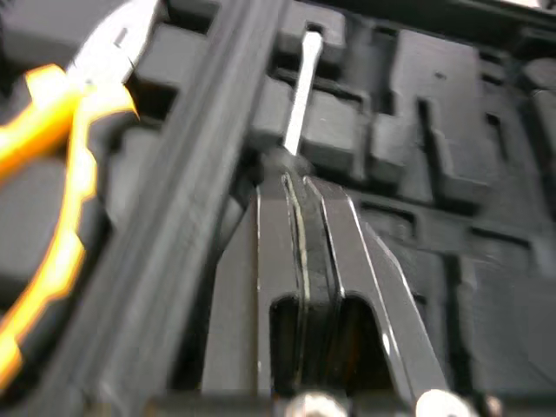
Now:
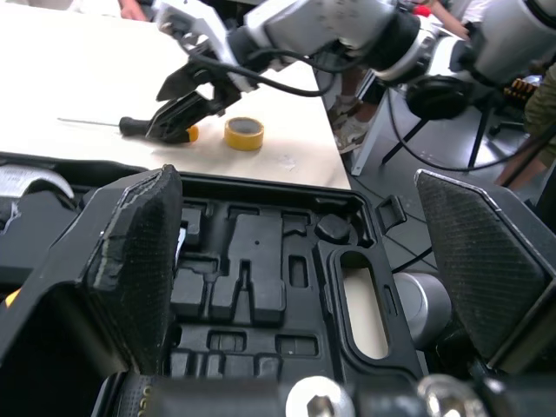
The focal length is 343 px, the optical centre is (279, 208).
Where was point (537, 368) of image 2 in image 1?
on the gripper
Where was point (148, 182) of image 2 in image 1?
moved
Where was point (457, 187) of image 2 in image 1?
moved
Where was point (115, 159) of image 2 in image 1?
out of view
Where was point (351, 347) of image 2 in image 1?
out of view
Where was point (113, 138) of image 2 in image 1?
out of view
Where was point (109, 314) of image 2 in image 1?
on the gripper
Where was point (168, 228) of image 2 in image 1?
on the gripper
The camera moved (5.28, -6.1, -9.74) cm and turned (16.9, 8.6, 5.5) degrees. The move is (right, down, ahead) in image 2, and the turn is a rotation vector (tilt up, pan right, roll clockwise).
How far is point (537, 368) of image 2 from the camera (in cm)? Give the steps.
In image 1: it moves with the camera, so can't triangulate
Estimated depth: about 6.1 cm
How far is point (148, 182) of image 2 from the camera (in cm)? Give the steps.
In image 1: it moved, so can't triangulate
Estimated depth: about 8.0 cm
